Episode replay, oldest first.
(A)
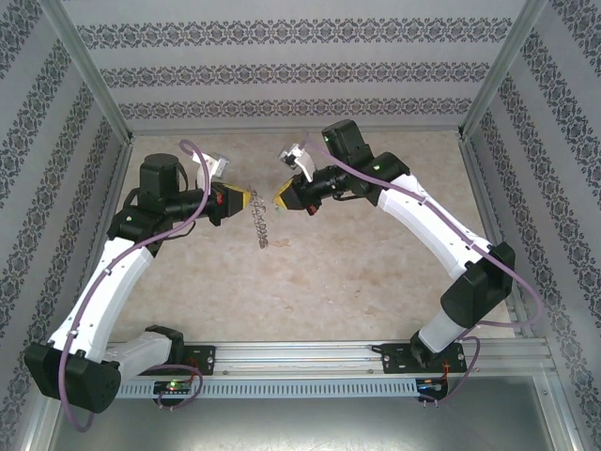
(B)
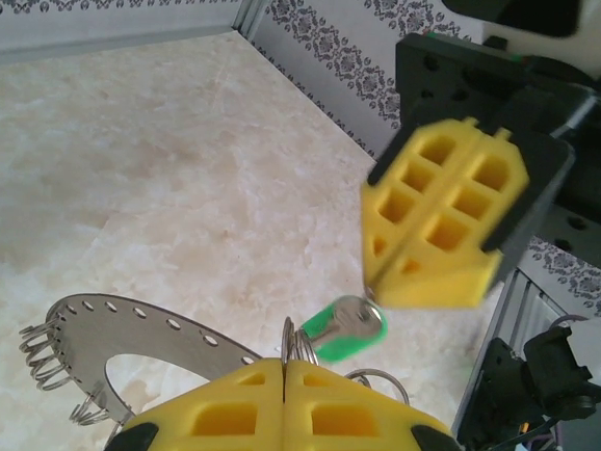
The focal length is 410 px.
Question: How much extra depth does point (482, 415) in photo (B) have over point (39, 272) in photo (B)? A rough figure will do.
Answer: 150 mm

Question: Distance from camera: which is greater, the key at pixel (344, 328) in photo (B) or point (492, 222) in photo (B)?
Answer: the key at pixel (344, 328) in photo (B)

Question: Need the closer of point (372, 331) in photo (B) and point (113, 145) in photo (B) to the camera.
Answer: point (372, 331) in photo (B)

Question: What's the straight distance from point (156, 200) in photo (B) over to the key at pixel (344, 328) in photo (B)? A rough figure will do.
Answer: 392 mm

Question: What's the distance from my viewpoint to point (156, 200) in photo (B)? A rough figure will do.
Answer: 485 mm

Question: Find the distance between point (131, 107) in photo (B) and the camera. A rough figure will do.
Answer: 557 mm

